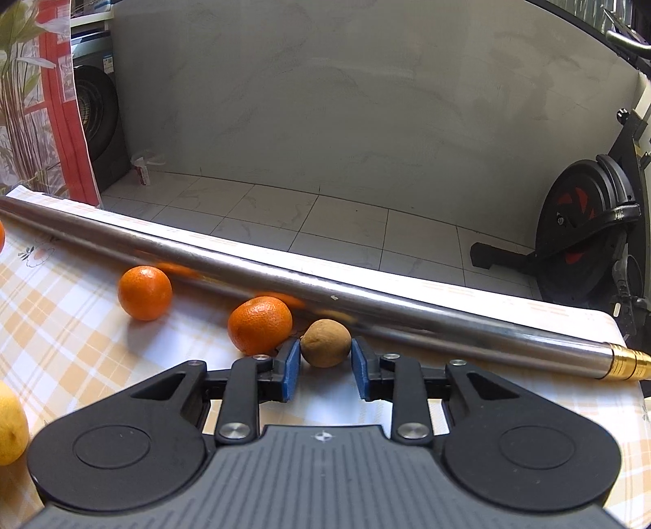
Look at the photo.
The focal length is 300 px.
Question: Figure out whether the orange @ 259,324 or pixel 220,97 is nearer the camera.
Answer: orange @ 259,324

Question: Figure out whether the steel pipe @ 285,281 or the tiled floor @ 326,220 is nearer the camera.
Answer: steel pipe

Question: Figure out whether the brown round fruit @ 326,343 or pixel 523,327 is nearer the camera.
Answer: brown round fruit @ 326,343

